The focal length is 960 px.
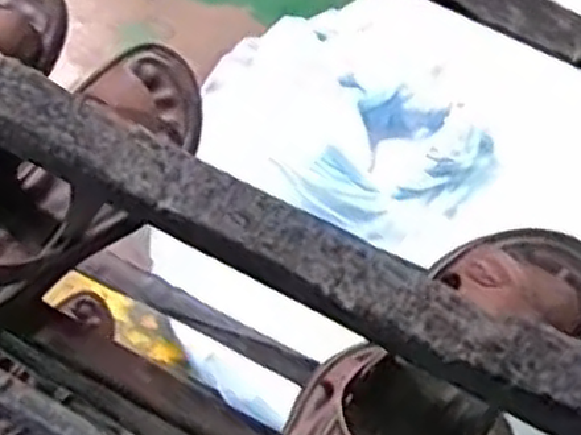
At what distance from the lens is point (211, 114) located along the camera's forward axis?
151.7cm

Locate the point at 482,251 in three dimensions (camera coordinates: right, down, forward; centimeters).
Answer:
(13.7, 2.4, 72.6)

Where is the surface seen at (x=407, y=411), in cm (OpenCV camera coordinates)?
(7.6, 13.0, 66.5)

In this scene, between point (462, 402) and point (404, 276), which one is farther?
point (462, 402)

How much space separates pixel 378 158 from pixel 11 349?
0.792m

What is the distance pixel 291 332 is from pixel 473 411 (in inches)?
24.00

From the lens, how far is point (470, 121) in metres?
1.262

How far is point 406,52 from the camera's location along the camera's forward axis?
145.9 centimetres

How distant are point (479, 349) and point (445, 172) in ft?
2.861

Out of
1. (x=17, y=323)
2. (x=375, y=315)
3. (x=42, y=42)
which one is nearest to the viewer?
(x=375, y=315)

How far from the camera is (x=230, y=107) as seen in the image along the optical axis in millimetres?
1498

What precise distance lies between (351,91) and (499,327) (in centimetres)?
97.2

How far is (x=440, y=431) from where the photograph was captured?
0.679 meters

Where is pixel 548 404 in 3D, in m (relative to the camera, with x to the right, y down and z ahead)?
(0.101, 0.074, 0.403)

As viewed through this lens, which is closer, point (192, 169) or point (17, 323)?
point (192, 169)

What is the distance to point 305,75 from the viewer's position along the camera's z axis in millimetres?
1403

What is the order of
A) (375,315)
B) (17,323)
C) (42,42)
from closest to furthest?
1. (375,315)
2. (17,323)
3. (42,42)

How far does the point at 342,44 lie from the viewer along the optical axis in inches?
56.42

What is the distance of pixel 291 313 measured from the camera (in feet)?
4.306

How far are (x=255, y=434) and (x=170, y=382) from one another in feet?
0.236

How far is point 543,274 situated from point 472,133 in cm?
57.0

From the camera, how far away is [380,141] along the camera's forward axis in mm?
1381

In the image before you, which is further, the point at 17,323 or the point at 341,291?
the point at 17,323
